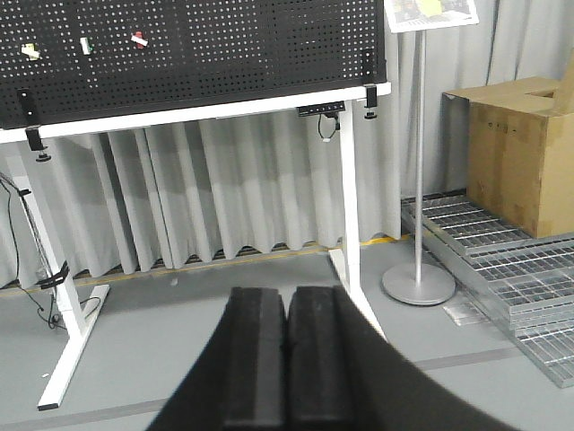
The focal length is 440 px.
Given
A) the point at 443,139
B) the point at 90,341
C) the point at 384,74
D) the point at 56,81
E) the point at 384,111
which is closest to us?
the point at 56,81

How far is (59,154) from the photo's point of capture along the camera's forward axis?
6.104ft

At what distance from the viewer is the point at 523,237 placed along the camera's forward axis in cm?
166.9

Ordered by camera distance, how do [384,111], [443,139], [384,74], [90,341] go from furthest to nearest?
[443,139] → [384,111] → [90,341] → [384,74]

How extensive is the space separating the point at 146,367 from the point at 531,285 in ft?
4.383

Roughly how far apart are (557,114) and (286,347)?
165.0 centimetres

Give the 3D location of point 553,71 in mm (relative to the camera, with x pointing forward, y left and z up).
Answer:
(2142, -1277, 621)

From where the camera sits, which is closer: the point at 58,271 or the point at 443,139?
the point at 58,271

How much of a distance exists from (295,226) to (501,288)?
0.901 meters

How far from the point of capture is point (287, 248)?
214.4cm

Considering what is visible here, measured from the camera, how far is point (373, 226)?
7.124 feet

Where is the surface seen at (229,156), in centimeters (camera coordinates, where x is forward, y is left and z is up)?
(195.4, 25.0, 19.7)

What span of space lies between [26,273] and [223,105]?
143.8 cm

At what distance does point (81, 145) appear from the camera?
6.135ft

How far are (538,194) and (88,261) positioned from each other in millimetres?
1861

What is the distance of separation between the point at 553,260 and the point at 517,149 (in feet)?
1.379

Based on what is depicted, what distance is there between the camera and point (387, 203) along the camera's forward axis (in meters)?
2.094

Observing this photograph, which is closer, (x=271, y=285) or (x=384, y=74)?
(x=384, y=74)

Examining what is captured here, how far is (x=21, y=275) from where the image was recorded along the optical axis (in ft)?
6.599

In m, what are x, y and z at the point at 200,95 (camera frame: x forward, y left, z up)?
(1.161, 0.223, 0.276)

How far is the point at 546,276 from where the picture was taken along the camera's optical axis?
1.532 m

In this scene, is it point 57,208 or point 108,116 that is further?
point 57,208

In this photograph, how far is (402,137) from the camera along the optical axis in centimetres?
209.3
